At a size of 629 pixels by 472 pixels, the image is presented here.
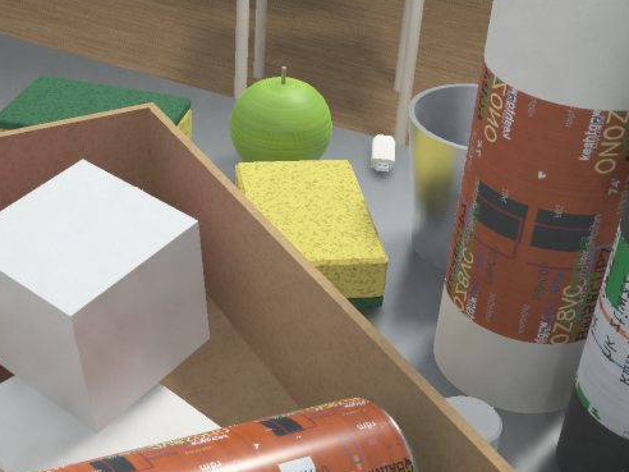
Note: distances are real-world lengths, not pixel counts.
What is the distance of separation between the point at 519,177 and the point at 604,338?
0.069m

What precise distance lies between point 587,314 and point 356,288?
0.119 meters

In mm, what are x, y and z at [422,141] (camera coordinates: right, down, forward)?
(54, -47, 509)

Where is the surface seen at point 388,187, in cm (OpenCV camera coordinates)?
(4.4, -2.9, 61.4)

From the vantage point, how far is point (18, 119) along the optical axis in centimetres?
58.7

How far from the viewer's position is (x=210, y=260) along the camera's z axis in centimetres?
49.4

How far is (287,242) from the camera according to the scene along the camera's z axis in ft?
1.389

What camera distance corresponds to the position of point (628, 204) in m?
0.365

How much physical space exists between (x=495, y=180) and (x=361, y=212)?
5.21 inches

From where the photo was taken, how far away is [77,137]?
1.654 ft

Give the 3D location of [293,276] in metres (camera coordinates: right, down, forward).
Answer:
(-0.009, 0.017, 0.419)

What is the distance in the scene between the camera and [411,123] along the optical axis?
516 millimetres

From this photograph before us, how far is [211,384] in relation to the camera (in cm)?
45.4

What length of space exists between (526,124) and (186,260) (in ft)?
0.453

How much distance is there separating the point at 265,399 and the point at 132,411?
0.093 metres

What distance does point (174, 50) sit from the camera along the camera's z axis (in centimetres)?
286.6

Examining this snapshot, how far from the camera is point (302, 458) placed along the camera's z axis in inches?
12.37
